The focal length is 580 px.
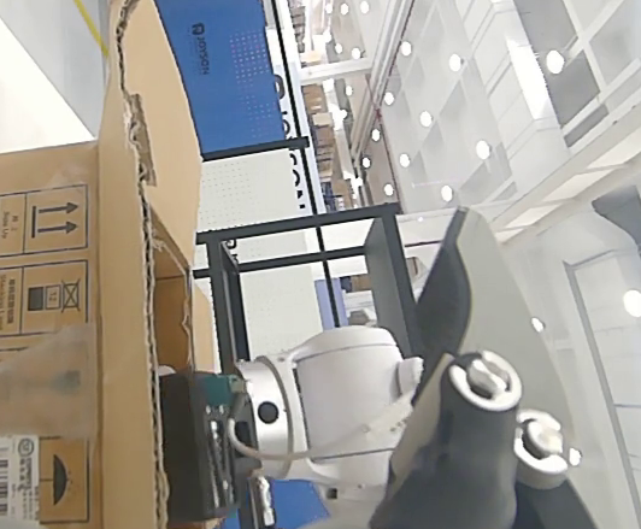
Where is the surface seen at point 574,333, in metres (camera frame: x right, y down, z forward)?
(2.229, 0.591, 5.920)

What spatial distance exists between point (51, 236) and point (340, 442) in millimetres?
234

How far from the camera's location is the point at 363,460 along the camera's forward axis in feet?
1.311

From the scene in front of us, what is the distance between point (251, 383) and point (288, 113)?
3.219 meters

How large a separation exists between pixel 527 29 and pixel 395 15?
42.75 inches

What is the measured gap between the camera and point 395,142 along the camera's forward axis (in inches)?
233.37

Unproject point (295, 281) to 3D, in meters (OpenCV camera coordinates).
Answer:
(-0.140, 0.094, 3.337)

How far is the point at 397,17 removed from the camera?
536.5cm

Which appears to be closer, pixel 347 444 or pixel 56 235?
pixel 56 235

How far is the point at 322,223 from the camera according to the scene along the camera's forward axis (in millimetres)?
1146

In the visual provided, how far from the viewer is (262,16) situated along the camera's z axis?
138.45 inches

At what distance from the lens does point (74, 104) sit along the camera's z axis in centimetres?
264.1

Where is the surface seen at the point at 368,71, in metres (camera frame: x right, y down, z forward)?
(0.468, -1.831, 5.591)

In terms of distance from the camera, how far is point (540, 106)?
17.496ft

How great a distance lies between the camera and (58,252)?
0.814 ft

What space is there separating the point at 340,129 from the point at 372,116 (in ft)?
1.114

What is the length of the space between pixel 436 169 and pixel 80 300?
598.9 cm

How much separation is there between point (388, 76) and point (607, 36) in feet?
5.826

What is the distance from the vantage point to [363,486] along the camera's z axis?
40.6cm
